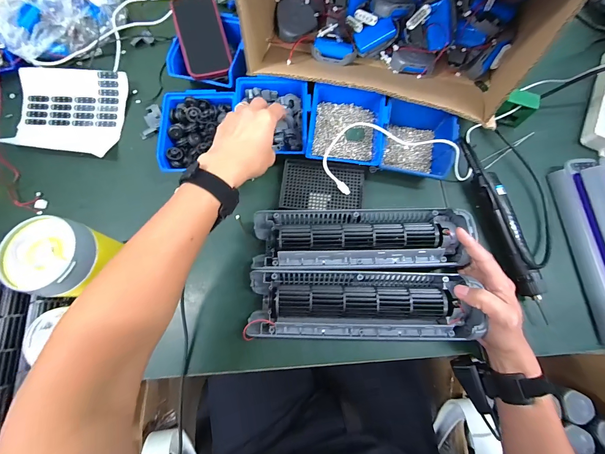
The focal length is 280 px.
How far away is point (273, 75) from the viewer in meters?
0.468

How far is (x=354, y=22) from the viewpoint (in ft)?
1.601

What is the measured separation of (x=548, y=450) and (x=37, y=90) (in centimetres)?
97.3

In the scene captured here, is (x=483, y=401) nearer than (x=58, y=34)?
Yes

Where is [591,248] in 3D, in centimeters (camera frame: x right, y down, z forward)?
(45.4, 3.4, 44.4)

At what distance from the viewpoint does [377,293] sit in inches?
14.96

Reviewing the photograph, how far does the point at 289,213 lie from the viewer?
42.5 cm

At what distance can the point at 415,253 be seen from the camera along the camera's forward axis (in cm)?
38.6

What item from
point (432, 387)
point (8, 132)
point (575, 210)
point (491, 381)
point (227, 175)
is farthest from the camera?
point (432, 387)

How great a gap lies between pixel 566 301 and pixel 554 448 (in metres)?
0.231

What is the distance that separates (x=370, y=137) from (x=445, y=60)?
0.712 ft

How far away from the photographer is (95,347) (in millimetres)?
217

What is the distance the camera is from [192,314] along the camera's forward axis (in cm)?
43.0

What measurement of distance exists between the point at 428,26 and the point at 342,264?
43.1cm

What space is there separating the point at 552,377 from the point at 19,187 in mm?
1557

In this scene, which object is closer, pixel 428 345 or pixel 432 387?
pixel 428 345

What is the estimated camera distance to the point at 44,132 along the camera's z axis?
0.520 m

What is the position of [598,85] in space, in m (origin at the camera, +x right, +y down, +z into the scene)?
(0.564, -0.269, 0.539)

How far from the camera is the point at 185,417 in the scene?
691mm

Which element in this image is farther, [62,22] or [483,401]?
[62,22]

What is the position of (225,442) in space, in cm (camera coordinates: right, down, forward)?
(-13.2, 37.0, 48.6)

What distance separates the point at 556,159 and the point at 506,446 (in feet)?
1.678

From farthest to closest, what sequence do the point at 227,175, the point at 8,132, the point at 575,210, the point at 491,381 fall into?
the point at 8,132 → the point at 575,210 → the point at 491,381 → the point at 227,175
